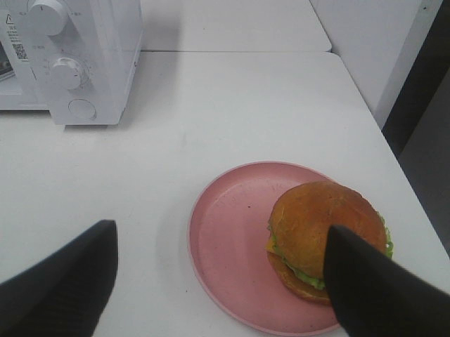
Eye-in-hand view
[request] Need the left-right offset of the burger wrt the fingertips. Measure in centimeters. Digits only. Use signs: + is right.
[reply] +8.1
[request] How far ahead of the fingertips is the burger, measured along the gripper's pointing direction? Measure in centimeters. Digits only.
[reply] 15.2
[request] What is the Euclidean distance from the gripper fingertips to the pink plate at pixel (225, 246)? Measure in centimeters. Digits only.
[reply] 27.9
